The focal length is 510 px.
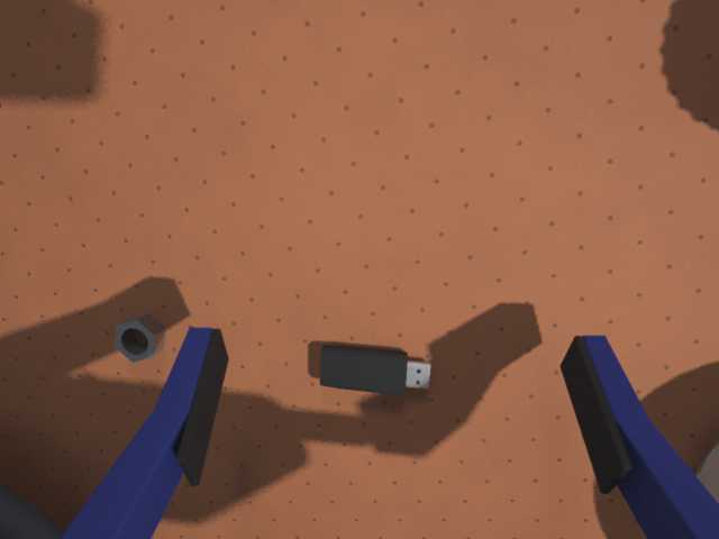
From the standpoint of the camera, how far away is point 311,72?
5.28 inches

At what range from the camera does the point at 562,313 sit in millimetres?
142

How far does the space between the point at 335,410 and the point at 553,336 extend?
0.229ft

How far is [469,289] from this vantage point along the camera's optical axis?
0.14m

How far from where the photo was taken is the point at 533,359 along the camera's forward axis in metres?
0.15

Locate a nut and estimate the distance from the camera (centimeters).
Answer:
(130, 341), 16.2 centimeters

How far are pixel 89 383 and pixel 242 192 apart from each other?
0.288ft

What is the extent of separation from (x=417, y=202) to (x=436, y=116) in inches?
0.91

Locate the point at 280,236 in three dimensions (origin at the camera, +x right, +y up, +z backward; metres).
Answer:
(-0.023, 0.010, -0.148)

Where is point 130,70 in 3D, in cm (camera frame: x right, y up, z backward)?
(-6.4, 5.6, -14.1)

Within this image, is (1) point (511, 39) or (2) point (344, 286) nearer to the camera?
(1) point (511, 39)

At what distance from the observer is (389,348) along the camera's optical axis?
15.2cm

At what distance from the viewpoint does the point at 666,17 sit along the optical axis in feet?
0.39

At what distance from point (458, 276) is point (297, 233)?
0.158ft

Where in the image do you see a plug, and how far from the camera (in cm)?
(371,370), 14.8 cm

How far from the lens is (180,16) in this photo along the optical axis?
13.5 centimetres

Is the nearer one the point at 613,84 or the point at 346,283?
the point at 613,84

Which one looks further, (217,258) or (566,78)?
(217,258)

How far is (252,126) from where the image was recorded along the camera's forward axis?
140 millimetres
